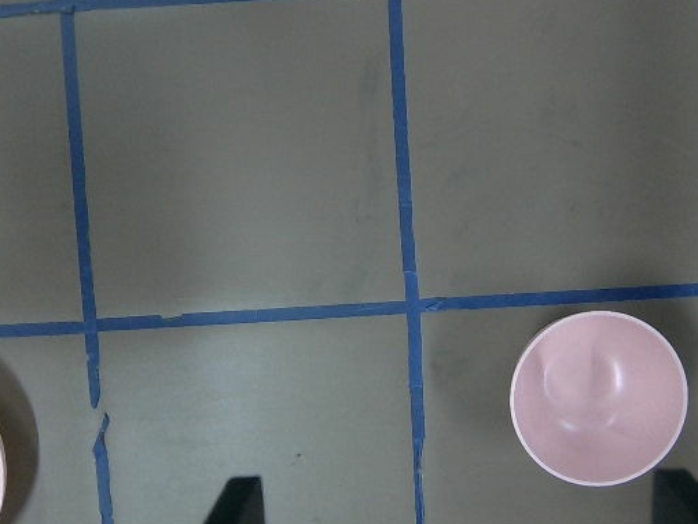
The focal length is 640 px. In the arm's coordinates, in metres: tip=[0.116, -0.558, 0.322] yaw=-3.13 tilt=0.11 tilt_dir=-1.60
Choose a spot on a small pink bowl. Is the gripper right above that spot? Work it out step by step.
Small pink bowl: at (599, 398)
Going straight down, the gripper lands at: (425, 337)
Error right in the picture ≈ 0.129 m
Error up in the picture ≈ -0.049 m
Picture right, in the arm's axes = (cos(yaw), sin(yaw)) = (cos(-3.13), sin(-3.13)) = (-1.000, -0.012)
Picture up, in the arm's axes = (-sin(yaw), cos(yaw)) = (0.012, -1.000)
Move = error right × picture right + error up × picture up = 0.129 × (-1.000, -0.012) + (-0.049) × (0.012, -1.000) = (-0.130, 0.047) m
Goal = tip + move = (0.116, -0.558) + (-0.130, 0.047) = (-0.014, -0.511) m
Length of the move = √((-0.130)² + 0.047²) = 0.138 m
Lined up (within 0.02 m)? 0.138 ≥ 0.02, so no
